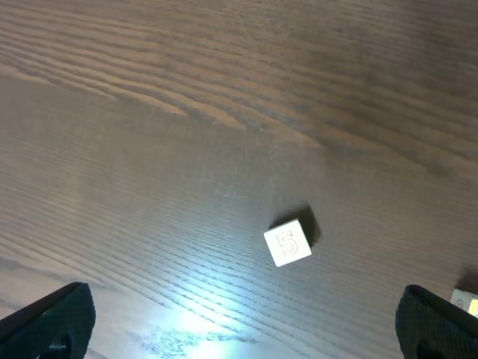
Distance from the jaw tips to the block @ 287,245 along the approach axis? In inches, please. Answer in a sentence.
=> The approach-axis offset between the TCP and the block @ 287,245 is 5.9 in.
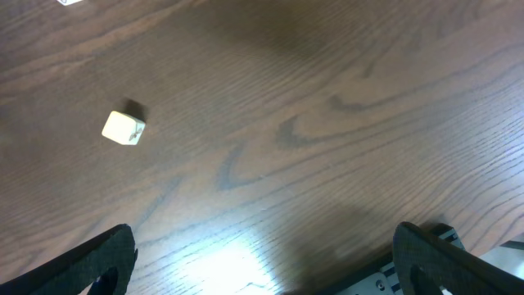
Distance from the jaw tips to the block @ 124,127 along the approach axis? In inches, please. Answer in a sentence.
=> The approach-axis offset between the TCP and the block @ 124,127 is 8.1 in.
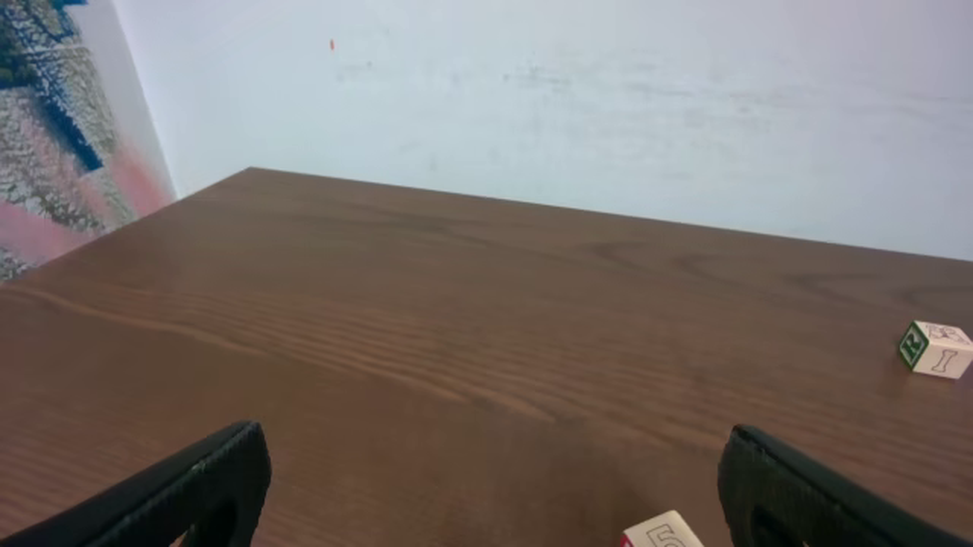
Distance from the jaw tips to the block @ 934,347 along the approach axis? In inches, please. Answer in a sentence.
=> The approach-axis offset between the TCP and the block @ 934,347 is 9.0 in.
